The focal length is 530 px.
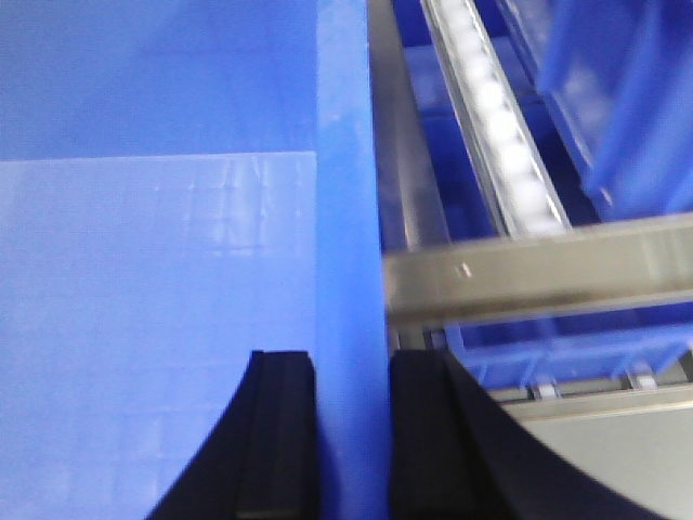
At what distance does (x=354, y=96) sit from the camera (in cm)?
17.0

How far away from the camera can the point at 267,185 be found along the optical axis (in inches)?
12.64

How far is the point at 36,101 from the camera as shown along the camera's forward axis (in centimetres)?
28.1

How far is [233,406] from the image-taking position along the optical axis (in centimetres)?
9.3

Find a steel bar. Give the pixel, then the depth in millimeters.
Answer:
(541, 265), 343 millimeters

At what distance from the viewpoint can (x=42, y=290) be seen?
0.982 feet

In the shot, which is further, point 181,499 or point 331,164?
point 331,164

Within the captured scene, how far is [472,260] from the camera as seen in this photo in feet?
1.11

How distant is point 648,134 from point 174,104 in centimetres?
26.7

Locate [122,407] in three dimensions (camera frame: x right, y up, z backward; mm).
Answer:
(-110, -81, -268)

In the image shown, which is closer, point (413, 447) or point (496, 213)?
point (413, 447)

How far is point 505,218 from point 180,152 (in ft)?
0.73

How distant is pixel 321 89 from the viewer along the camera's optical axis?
175 mm

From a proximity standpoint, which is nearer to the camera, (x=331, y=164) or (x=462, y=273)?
(x=331, y=164)

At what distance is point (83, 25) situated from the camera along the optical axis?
243 mm

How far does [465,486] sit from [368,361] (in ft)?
0.13

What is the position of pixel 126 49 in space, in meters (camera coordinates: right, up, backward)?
(-0.103, 0.092, -0.254)

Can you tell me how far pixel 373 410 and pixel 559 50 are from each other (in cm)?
38.6
